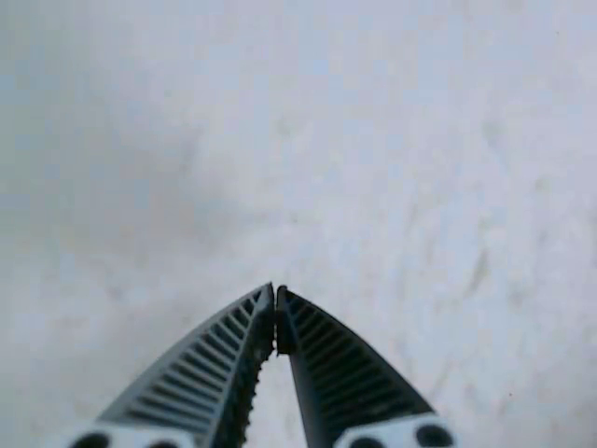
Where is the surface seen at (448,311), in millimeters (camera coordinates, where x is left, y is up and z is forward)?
(-59, -35, 167)

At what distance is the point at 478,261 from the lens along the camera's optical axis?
16.7cm

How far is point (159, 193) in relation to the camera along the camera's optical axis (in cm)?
15.7

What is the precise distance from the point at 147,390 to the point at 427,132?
0.427 ft

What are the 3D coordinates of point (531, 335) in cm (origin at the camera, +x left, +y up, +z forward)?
(-9.4, -4.5, 17.0)

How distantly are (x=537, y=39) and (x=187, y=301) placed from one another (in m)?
0.168

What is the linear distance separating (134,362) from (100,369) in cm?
1.3

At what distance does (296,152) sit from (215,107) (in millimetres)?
34

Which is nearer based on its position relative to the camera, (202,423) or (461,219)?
(202,423)

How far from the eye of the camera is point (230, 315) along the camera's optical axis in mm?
110

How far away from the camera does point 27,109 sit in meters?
0.153

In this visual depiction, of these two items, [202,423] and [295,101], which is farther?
[295,101]

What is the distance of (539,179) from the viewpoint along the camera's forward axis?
0.166 metres

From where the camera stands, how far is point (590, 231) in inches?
6.67

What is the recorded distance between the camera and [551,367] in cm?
17.2

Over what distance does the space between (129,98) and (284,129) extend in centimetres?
5.8

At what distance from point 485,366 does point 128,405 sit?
141 millimetres

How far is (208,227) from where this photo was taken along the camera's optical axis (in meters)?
0.159

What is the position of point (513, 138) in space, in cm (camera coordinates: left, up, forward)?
(-8.4, 3.3, 16.5)

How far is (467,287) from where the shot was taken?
16.7 centimetres
